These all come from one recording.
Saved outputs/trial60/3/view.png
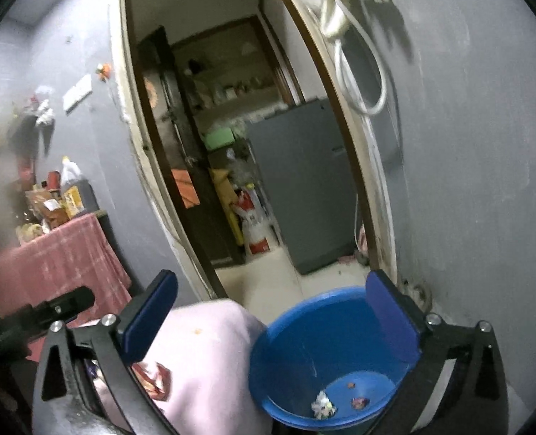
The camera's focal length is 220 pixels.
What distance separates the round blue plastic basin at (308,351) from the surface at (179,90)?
1.636m.
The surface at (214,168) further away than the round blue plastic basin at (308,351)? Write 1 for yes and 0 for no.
1
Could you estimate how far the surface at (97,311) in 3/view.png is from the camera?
0.455m.
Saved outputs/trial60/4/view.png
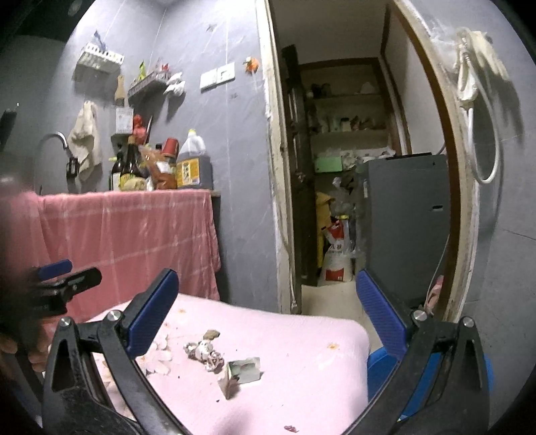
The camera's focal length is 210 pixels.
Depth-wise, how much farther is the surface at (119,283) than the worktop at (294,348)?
0.129m.
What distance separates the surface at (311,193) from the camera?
1.474m.
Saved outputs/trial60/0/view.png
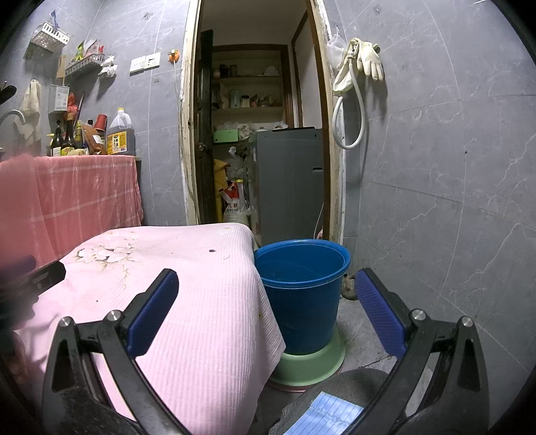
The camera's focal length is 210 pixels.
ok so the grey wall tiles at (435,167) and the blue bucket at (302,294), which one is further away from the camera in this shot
The grey wall tiles.
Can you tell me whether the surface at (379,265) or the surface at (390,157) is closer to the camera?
The surface at (390,157).
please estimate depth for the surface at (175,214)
0.908m.
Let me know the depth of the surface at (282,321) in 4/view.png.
0.311m.
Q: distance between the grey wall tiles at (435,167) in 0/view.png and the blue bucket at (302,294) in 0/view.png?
0.561m.
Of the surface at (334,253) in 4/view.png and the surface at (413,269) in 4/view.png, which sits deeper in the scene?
The surface at (334,253) in 4/view.png.
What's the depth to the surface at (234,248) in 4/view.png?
0.771m.
